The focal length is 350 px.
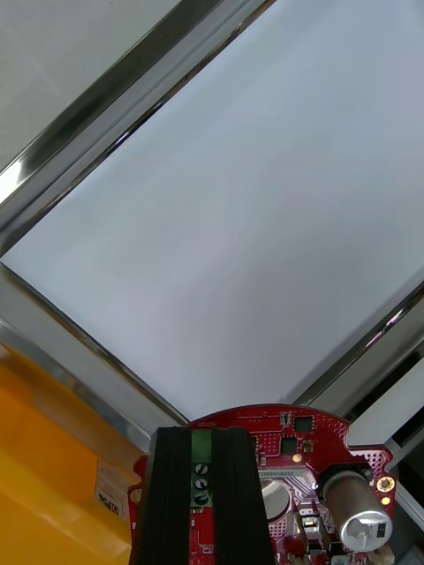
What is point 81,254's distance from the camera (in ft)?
0.669

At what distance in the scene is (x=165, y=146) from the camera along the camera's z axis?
20.1cm

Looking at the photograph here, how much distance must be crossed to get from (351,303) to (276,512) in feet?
0.543

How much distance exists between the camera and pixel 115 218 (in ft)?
0.669

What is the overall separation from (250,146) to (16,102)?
5.20 inches

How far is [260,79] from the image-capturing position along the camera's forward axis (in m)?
0.204

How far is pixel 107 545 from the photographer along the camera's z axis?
17.4 cm

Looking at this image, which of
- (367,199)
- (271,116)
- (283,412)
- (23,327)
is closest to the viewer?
(283,412)

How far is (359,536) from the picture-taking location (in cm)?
10.7

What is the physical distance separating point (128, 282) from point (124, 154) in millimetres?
75

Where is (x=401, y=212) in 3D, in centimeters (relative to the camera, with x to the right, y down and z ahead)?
(13.9, -4.3, 24.2)

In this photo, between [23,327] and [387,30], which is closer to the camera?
[23,327]

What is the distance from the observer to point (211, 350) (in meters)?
0.235

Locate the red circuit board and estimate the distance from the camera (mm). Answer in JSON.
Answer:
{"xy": [305, 455], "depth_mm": 119}

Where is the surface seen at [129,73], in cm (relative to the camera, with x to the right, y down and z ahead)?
(-3.5, -9.5, 16.3)

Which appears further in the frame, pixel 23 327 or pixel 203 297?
pixel 203 297

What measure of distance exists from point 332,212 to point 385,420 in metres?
0.184

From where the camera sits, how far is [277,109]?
0.210 meters
